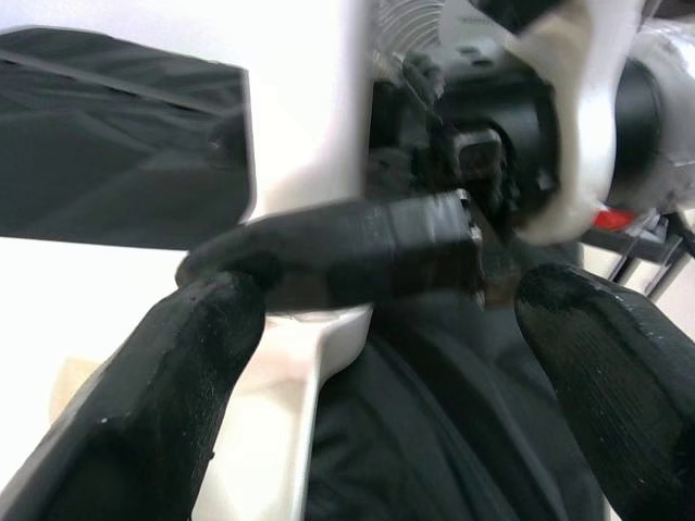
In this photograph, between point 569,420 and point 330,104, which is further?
point 330,104

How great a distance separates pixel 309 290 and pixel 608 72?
0.090m

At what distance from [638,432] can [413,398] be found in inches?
5.91

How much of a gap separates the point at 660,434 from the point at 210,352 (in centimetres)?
6.7

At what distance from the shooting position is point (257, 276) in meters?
0.098

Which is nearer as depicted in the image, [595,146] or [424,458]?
[595,146]

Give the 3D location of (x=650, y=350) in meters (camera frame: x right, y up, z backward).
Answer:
(0.044, -0.013, -0.062)

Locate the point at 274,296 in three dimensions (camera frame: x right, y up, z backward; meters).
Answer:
(-0.017, -0.008, -0.100)

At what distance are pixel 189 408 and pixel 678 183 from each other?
14.7cm

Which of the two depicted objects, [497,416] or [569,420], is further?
[497,416]

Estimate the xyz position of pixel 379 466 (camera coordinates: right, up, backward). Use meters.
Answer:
(0.013, -0.086, -0.181)

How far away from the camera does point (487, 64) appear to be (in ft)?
0.396

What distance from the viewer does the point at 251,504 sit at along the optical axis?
162mm

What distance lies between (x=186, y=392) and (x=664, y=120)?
141 millimetres

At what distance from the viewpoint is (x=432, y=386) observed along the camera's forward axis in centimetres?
21.0

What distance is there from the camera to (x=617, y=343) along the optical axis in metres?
0.066

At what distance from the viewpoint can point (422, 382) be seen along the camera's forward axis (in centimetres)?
21.1

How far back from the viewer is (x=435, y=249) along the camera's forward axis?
0.094 meters

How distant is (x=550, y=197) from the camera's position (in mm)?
125

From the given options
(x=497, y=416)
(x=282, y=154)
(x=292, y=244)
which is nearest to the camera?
(x=292, y=244)

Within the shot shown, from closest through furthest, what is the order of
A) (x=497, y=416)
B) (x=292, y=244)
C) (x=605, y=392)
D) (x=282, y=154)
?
1. (x=605, y=392)
2. (x=292, y=244)
3. (x=282, y=154)
4. (x=497, y=416)

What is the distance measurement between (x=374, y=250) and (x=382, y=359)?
0.455ft

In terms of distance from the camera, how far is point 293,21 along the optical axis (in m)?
0.123
